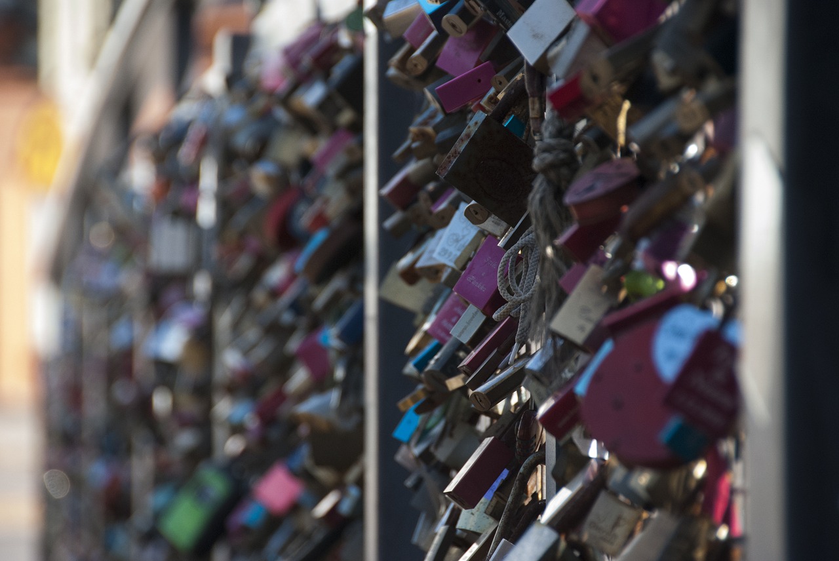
Is the width of the rectangular padlock at (x=491, y=168) above 2.6 centimeters?
Yes
Need depth of the gray rope at (x=550, y=216) from the camera.
106 centimeters, roughly.
which one is more distant the rectangular padlock at (x=491, y=168) or the magenta padlock at (x=628, y=400)
That would be the rectangular padlock.
